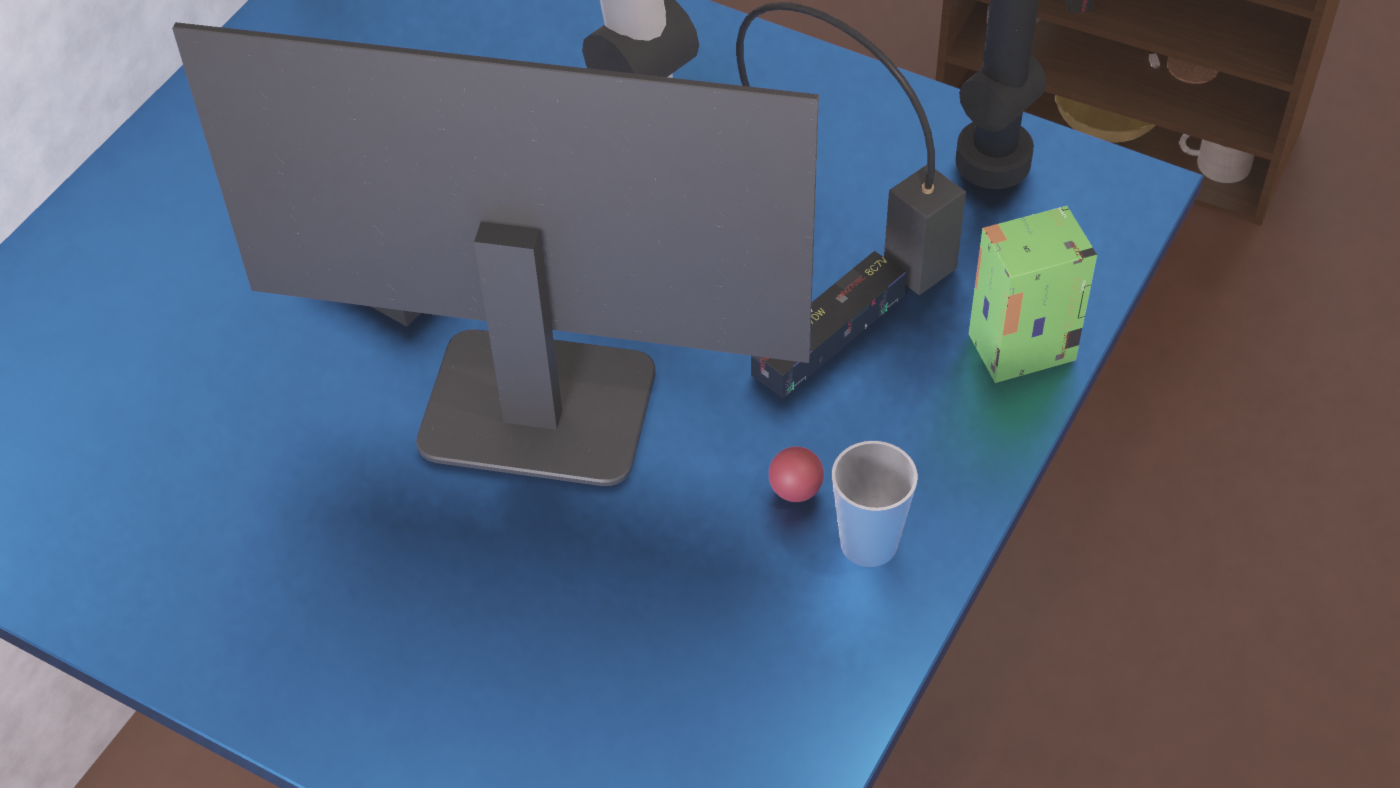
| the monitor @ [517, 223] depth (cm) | 182 |
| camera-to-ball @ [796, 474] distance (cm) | 193 |
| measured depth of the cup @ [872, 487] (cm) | 191 |
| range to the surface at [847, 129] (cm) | 228 |
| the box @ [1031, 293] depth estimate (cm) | 195 |
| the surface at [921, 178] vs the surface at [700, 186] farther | surface at [921, 178] |
